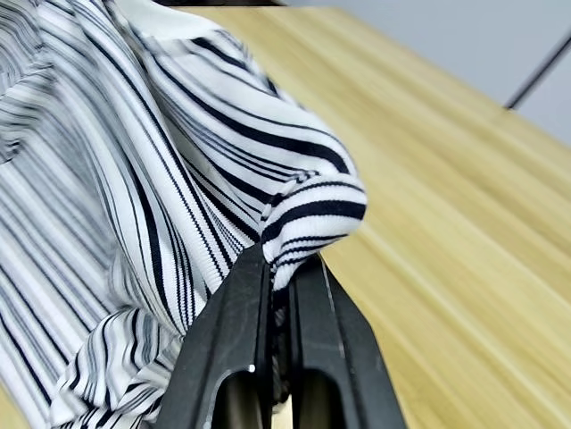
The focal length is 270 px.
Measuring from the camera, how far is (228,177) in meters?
0.107

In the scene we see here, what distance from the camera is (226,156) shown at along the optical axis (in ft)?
0.348

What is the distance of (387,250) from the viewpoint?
30.5cm

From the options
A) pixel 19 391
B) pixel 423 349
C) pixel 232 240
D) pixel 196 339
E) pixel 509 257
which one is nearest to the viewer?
pixel 196 339

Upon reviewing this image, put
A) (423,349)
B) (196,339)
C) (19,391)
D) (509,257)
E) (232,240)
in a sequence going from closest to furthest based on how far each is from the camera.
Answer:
1. (196,339)
2. (232,240)
3. (19,391)
4. (423,349)
5. (509,257)

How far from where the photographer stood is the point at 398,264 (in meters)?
0.295

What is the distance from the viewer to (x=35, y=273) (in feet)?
0.660

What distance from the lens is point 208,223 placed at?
0.104 m

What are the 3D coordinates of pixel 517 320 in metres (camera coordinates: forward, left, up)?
(0.279, -0.240, -0.093)

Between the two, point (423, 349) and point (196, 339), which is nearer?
point (196, 339)

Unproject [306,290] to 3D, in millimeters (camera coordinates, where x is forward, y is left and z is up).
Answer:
(64, -5, -14)

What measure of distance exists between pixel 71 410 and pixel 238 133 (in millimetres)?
189

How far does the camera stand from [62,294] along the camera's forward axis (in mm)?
197

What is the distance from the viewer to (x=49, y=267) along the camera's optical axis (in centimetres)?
20.5

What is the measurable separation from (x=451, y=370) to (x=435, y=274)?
0.325 ft

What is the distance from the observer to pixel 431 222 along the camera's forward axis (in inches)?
13.84

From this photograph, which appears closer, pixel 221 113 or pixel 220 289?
pixel 220 289

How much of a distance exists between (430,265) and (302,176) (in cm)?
28.3

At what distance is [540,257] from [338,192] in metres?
0.431

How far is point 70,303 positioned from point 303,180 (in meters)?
0.212

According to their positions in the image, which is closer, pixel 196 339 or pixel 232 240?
pixel 196 339

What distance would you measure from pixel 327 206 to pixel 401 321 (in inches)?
8.94

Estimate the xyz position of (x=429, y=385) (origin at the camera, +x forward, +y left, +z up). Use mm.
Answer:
(220, -117, -126)
